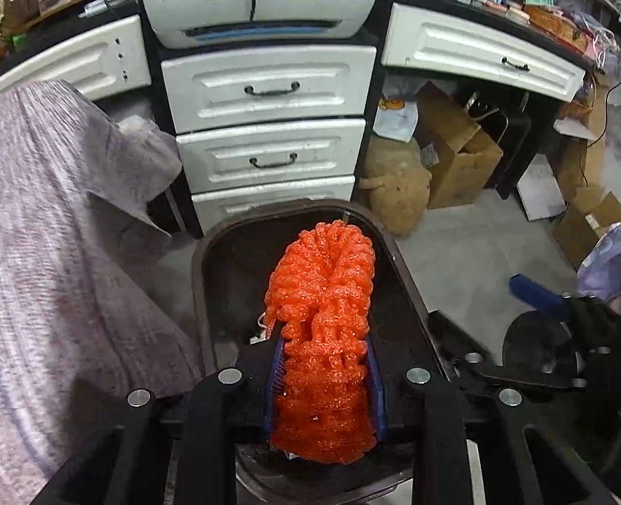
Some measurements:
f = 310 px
Compare the depth of the spot at pixel column 399, row 318 and the spot at pixel column 301, row 407. Which is farther? -> The spot at pixel column 399, row 318
What's the camera depth reading for the spot at pixel column 101, row 386 in cm? -> 10.0 cm
Check if the spot at pixel column 311, row 493 is closer to camera than the spot at pixel column 470, row 348. (yes/no) -> No
What depth would a depth sensor at the camera report for the spot at pixel column 488, row 72 in cm? -> 59.3 cm
For this image, is the spot at pixel column 193, row 381 less than 52 cm away from the camera? (yes/no) -> Yes
How far off is the spot at pixel column 399, row 318 from the spot at pixel column 193, row 381 in cm? -> 21.7 cm
